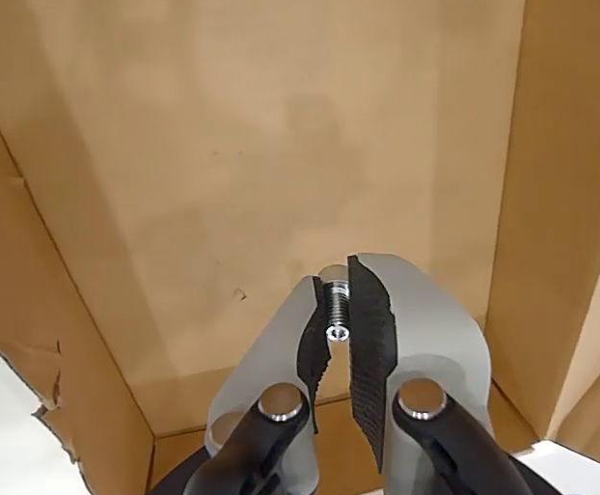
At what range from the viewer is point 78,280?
21.7 centimetres

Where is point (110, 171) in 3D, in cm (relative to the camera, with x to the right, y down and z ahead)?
(-7.3, -2.8, 19.5)

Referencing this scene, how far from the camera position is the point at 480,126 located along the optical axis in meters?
0.201

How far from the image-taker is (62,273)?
209mm

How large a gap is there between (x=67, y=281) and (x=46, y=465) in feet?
0.461

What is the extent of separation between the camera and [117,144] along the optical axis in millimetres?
191

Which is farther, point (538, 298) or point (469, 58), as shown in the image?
point (538, 298)

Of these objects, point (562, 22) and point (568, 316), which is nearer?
point (562, 22)

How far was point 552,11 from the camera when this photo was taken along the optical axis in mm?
164

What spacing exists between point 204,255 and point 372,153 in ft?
0.284

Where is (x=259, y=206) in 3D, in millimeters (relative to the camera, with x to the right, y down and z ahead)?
(-19, -17, 210)

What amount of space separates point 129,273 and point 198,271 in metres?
0.028

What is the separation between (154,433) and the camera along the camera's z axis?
27.1 centimetres

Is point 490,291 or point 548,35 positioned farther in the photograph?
point 490,291

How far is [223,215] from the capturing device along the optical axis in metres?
0.210

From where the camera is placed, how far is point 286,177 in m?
0.204

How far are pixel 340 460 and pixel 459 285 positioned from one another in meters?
0.114
